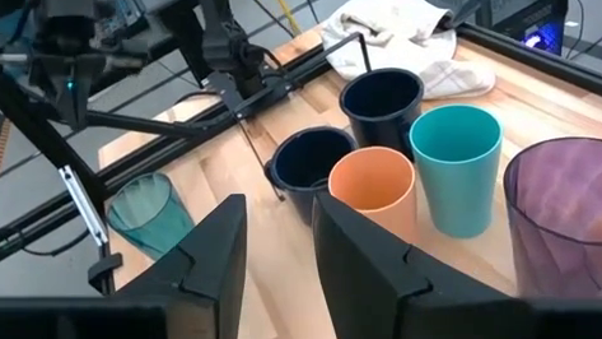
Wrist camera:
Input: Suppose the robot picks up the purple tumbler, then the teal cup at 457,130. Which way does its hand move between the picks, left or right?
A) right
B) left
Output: B
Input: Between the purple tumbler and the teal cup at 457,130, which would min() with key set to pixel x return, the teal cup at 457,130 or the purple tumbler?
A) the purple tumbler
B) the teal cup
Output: B
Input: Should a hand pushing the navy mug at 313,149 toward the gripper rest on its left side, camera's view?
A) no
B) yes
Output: A
